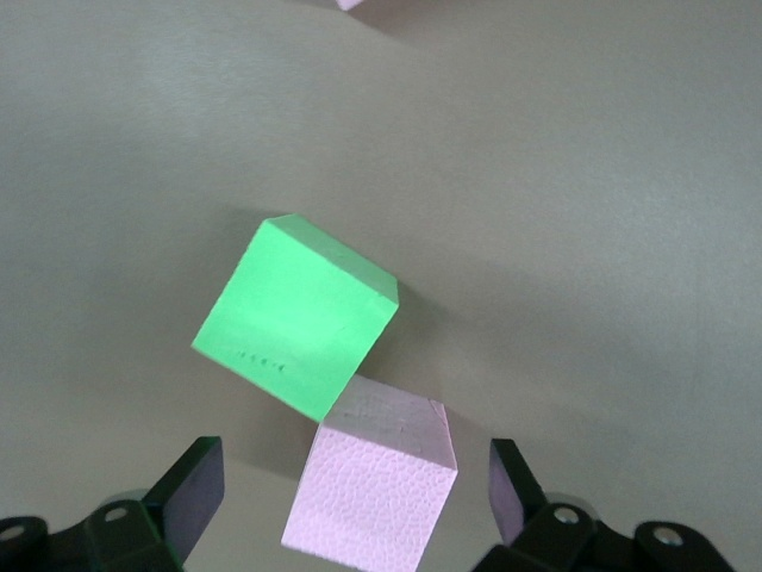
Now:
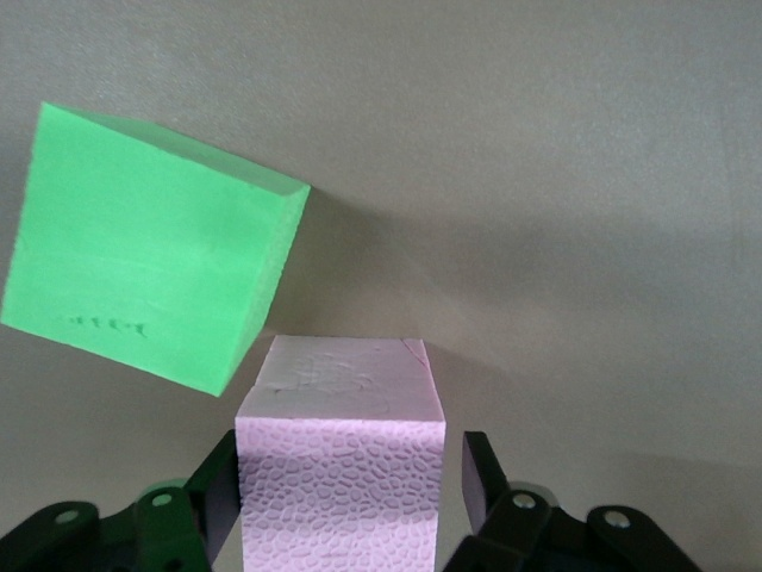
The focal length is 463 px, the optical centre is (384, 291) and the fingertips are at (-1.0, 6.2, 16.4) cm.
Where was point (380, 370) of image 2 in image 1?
[414, 419]
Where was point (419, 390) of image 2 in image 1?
[441, 443]
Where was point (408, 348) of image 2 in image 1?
[434, 408]
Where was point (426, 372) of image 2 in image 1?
[446, 431]
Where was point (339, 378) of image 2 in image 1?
[387, 417]
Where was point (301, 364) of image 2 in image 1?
[362, 398]
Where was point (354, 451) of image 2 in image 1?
[391, 473]
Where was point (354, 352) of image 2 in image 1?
[396, 399]
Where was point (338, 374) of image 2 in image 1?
[386, 414]
